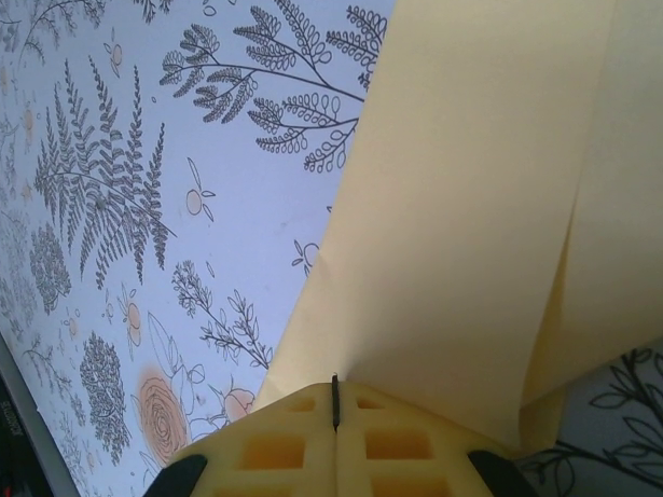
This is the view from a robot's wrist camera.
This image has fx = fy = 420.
[INFO] the point at (142,128) depth value: 14.7cm
[INFO] the point at (248,182) depth value: 11.1cm
[INFO] the paper plane at (469,202) depth value: 6.7cm
[INFO] the point at (281,35) depth value: 9.7cm
[INFO] the point at (40,415) depth value: 29.9cm
